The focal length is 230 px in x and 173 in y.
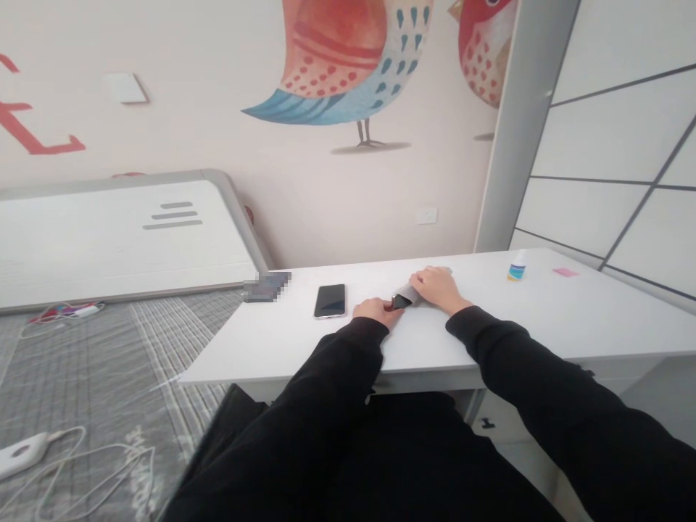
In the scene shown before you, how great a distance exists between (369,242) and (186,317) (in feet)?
2.66

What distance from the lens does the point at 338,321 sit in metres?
0.48

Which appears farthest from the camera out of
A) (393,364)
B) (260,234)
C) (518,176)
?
(260,234)

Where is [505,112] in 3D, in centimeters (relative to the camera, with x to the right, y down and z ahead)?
(52.9, -65.9, 74.9)

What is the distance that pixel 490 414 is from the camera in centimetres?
53.2

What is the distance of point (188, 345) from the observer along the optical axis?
0.72 metres

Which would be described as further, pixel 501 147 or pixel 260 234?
pixel 260 234

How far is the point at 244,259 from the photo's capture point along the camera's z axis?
3.048 feet

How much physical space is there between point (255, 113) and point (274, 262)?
719 millimetres

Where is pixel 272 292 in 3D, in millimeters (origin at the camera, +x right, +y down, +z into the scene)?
(-199, 110, 622)

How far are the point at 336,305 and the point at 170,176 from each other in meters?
0.83

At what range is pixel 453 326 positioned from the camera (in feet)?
1.25

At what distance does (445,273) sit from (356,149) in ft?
2.40

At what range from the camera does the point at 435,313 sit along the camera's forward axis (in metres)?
0.47

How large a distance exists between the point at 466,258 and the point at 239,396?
29.66 inches

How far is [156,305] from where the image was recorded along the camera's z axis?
0.99 m

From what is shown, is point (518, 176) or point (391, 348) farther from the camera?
point (518, 176)

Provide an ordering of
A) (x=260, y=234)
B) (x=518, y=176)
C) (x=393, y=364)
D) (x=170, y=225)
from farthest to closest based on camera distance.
1. (x=260, y=234)
2. (x=170, y=225)
3. (x=518, y=176)
4. (x=393, y=364)

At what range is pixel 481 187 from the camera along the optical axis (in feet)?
3.13

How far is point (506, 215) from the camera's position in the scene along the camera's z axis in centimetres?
88.7

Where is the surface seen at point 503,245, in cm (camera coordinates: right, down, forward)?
(67.7, -9.0, 95.5)

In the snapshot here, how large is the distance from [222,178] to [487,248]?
1.13 meters

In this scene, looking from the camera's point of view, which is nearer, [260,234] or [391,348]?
[391,348]
